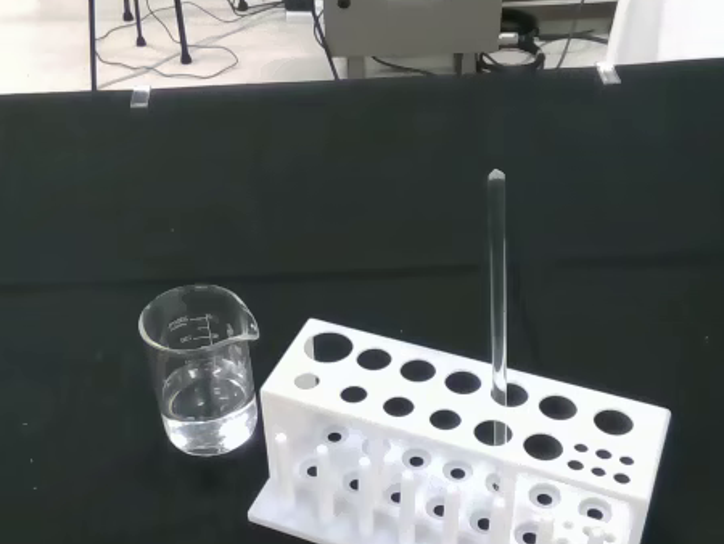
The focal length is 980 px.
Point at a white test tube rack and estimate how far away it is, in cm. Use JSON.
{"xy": [393, 475], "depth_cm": 59.9}
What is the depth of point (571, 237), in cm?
83.6
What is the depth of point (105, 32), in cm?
279.1
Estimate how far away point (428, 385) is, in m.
0.578
